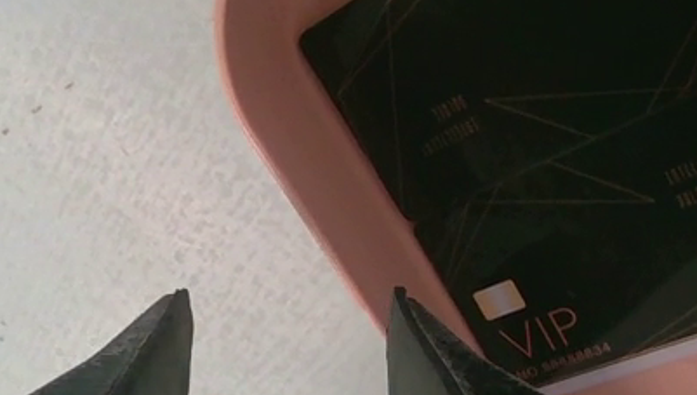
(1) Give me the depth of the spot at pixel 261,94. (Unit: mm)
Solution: 159 millimeters
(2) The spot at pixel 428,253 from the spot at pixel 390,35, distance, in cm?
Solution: 5.5 centimeters
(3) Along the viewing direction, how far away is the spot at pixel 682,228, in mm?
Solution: 177 millimeters
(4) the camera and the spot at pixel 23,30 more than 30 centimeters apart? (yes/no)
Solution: no
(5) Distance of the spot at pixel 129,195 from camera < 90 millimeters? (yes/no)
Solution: no
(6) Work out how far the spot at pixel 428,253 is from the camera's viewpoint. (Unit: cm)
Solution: 19.2 centimeters
